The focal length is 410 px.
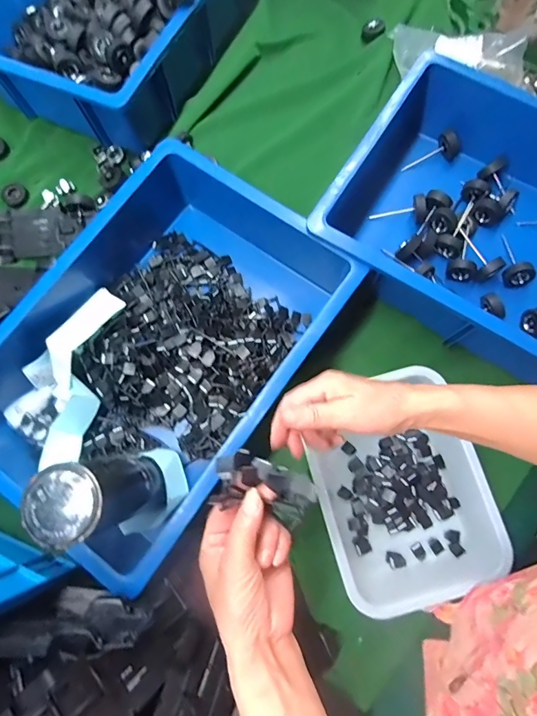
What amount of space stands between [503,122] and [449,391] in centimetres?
43.4

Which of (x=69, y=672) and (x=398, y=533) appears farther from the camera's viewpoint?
(x=398, y=533)

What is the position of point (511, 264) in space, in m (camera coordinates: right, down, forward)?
(0.331, -0.128, 0.553)

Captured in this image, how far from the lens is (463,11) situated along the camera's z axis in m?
0.665

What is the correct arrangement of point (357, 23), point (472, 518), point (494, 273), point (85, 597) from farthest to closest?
point (357, 23) → point (494, 273) → point (472, 518) → point (85, 597)

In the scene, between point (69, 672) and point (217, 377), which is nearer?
point (69, 672)

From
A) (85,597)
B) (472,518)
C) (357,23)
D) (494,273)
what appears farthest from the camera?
(357,23)

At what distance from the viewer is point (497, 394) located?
1.080 ft

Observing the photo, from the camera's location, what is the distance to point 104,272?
1.894ft

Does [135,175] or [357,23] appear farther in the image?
[357,23]

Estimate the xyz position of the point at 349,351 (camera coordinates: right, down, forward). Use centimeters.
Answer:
(13.4, -1.1, 67.3)

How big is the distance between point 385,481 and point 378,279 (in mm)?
252

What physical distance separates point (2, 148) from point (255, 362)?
546mm

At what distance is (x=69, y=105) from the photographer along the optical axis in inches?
22.26

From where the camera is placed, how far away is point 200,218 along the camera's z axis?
61.3 centimetres

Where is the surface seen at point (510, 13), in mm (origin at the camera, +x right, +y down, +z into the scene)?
(381, -543, 642)

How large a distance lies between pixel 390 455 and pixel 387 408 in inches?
8.51

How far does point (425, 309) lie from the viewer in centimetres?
48.6

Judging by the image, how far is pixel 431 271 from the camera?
1.806 ft

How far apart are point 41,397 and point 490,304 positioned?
23.87 inches

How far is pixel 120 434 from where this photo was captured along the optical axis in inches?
20.77

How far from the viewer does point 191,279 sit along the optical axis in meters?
0.581

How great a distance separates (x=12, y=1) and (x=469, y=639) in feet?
3.241
